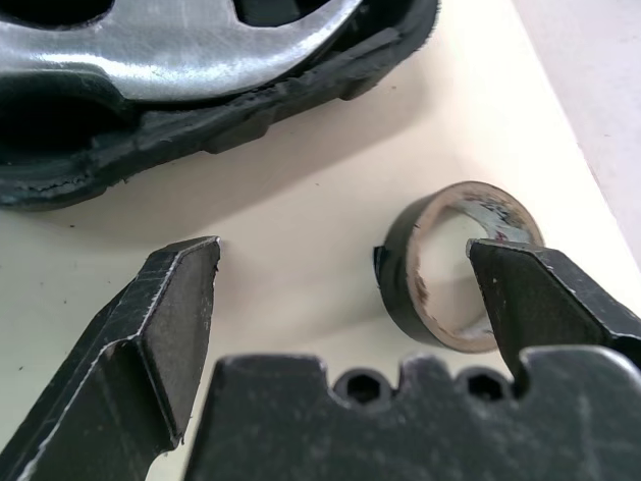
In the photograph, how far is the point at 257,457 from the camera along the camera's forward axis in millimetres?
42

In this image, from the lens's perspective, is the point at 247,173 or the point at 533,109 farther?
the point at 533,109

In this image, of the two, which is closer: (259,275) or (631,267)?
(259,275)

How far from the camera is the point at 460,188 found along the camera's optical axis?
0.112 meters

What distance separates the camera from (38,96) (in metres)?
0.081

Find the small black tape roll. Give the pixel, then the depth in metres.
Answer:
(462,267), 0.122 metres

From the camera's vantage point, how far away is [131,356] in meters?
0.061

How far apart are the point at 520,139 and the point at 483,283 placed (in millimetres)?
67

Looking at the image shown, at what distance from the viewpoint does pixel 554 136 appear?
0.146m

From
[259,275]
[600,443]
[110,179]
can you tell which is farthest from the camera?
[259,275]

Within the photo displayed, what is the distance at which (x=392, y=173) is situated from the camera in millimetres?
120

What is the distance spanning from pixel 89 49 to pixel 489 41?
126mm

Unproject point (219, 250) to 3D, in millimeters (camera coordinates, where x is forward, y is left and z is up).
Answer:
(103, 25, -2)

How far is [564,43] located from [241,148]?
0.134 metres

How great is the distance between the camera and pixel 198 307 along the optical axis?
85mm

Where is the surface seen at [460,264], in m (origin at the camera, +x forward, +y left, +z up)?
(0.122, -0.042, -0.007)

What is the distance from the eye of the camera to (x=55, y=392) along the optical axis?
0.179 ft
